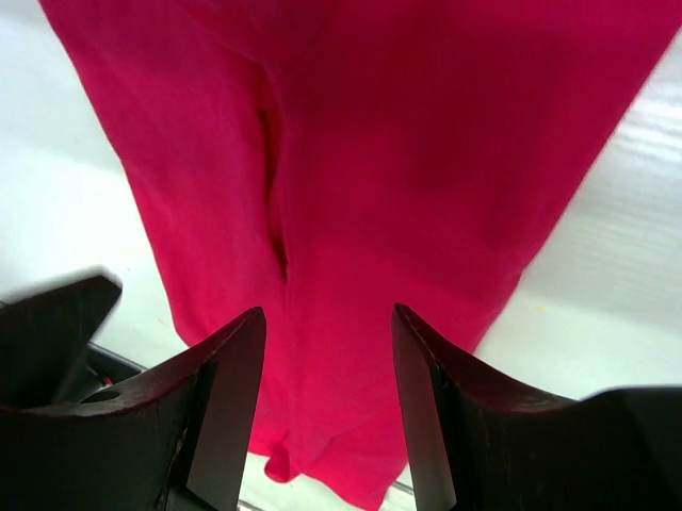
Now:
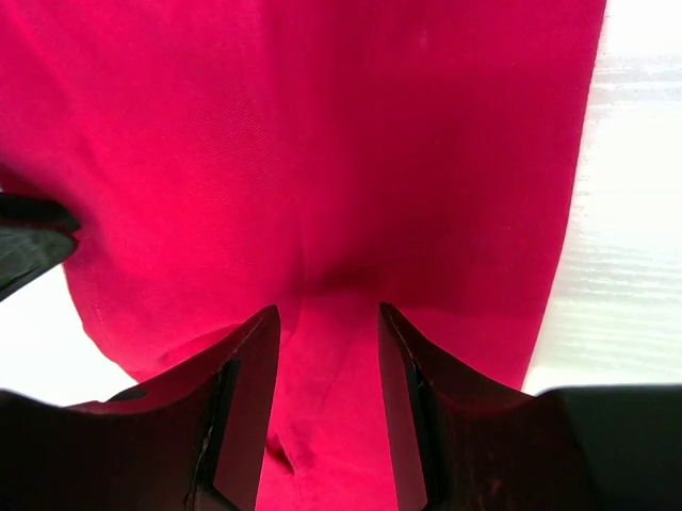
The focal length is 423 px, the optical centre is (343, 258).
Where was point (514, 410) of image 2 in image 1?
on the gripper
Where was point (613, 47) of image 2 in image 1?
out of view
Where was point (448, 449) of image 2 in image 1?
on the gripper
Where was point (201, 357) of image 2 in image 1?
on the gripper
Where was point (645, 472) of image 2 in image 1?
on the gripper
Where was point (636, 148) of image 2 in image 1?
out of view
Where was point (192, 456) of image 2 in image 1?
on the gripper
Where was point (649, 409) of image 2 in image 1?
on the gripper
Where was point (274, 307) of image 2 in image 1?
on the gripper
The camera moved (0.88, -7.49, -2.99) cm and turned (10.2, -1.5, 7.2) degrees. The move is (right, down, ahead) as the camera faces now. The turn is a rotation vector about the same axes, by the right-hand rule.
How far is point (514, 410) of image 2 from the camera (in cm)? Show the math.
Same point in image 1: it moves with the camera, so can't triangulate
Depth ≈ 4.0 cm
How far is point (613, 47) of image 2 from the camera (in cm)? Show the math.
Same point in image 1: out of view, so can't triangulate
Depth ≈ 9.8 cm
